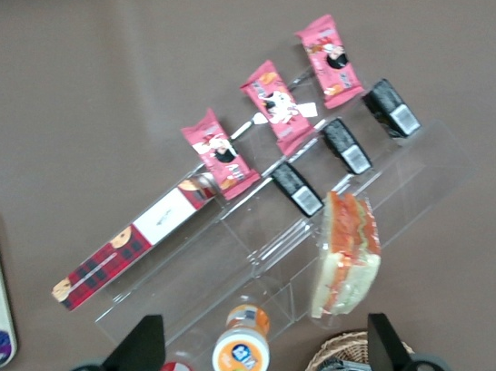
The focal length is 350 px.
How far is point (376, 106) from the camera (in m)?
0.426
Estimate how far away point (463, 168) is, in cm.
56.1
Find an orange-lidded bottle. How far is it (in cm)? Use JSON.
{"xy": [242, 356], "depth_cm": 34.1}
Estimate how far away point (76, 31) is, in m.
0.537
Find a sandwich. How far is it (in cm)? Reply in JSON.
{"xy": [349, 256], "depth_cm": 31.8}
